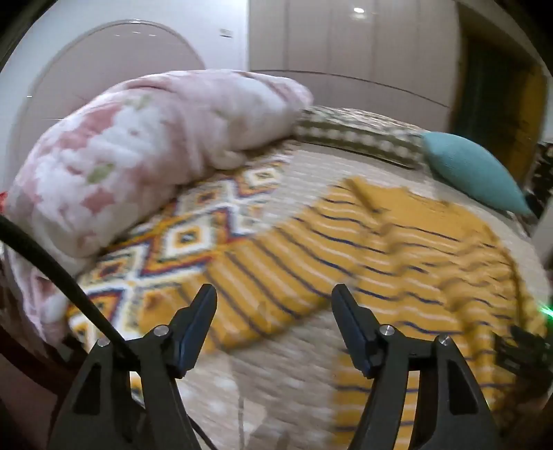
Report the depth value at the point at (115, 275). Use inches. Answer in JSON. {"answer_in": 9.8}
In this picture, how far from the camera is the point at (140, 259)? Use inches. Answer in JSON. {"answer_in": 11.0}
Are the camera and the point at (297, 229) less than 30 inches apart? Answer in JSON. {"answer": true}
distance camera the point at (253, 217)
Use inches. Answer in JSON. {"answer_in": 13.8}
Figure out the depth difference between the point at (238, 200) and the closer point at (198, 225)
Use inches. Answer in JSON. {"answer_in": 2.1}
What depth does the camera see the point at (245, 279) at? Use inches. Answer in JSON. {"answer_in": 10.0}
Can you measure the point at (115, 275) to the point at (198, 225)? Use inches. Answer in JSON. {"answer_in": 6.3}
